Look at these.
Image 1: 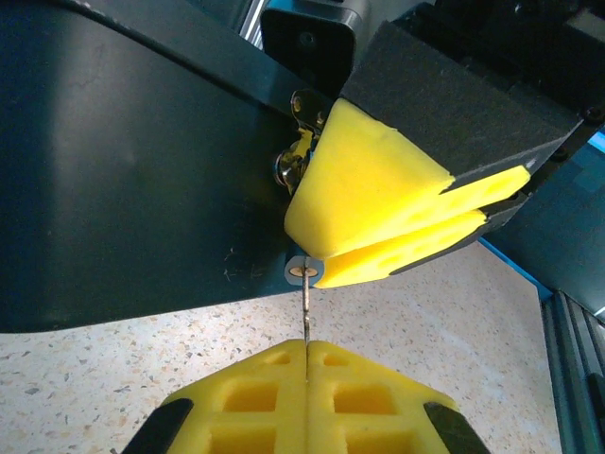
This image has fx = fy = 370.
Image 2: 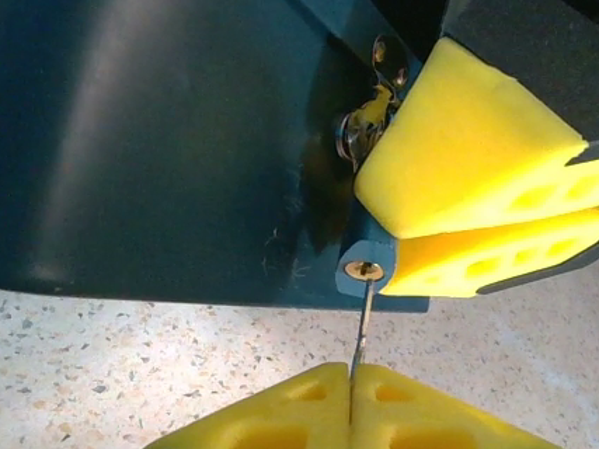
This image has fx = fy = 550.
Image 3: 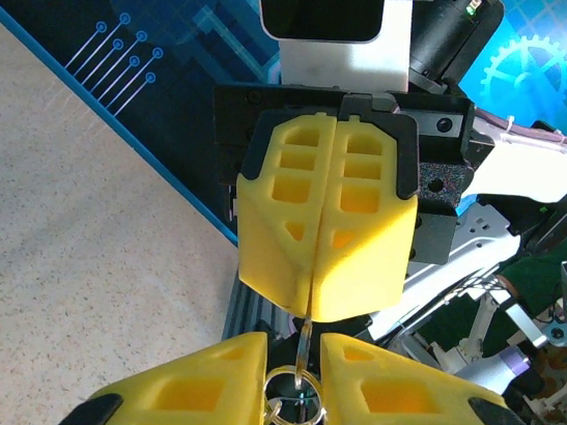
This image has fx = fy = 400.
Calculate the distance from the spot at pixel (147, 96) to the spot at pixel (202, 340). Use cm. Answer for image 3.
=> Straight line: 45.0 centimeters.
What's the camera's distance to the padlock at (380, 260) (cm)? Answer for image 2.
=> Roughly 10.6 centimeters from the viewpoint.
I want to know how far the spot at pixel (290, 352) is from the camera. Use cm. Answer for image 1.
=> Approximately 8.3 centimeters.
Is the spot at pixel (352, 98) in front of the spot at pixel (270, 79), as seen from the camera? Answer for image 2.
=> No
